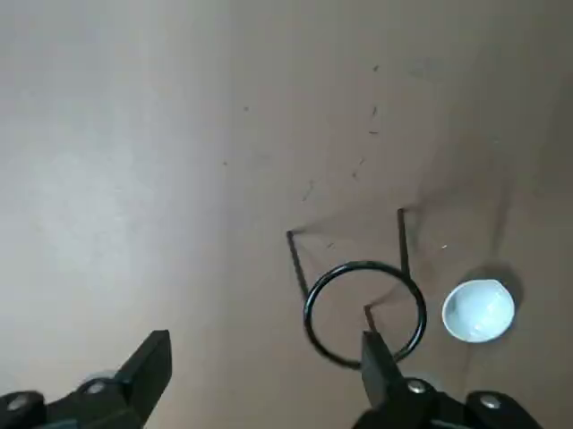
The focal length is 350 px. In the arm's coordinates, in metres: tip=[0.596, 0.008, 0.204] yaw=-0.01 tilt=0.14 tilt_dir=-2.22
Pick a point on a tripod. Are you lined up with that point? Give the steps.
Tripod: pixel (364, 312)
Going straight down, the gripper lands at: (296, 225)
Error right in the picture ~ 0.071 m
Error up in the picture ~ -0.094 m
Picture right, in the arm's axes = (cos(yaw), sin(yaw)) = (cos(-0.01), sin(-0.01)) = (1.000, -0.010)
Picture up, in the arm's axes = (-sin(yaw), cos(yaw)) = (0.010, 1.000)
Move = error right * picture right + error up * picture up = 0.071 * (1.000, -0.010) + (-0.094) * (0.010, 1.000) = (0.070, -0.095) m
Target = tip + move = (0.596, 0.008) + (0.070, -0.095) = (0.666, -0.087) m
Distance to move = sqrt(0.070**2 + (-0.095)**2) = 0.118 m
Lined up (within 0.02 m)? 0.118 >= 0.02, so no
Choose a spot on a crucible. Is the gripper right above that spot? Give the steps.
Crucible: pixel (478, 310)
Going straight down, the gripper lands at: (296, 225)
Error right in the picture ~ 0.180 m
Error up in the picture ~ -0.082 m
Picture right, in the arm's axes = (cos(yaw), sin(yaw)) = (cos(-0.01), sin(-0.01)) = (1.000, -0.010)
Picture up, in the arm's axes = (-sin(yaw), cos(yaw)) = (0.010, 1.000)
Move = error right * picture right + error up * picture up = 0.180 * (1.000, -0.010) + (-0.082) * (0.010, 1.000) = (0.179, -0.084) m
Target = tip + move = (0.596, 0.008) + (0.179, -0.084) = (0.775, -0.076) m
Distance to move = sqrt(0.179**2 + (-0.084)**2) = 0.198 m
Lined up (within 0.02 m)? 0.198 >= 0.02, so no
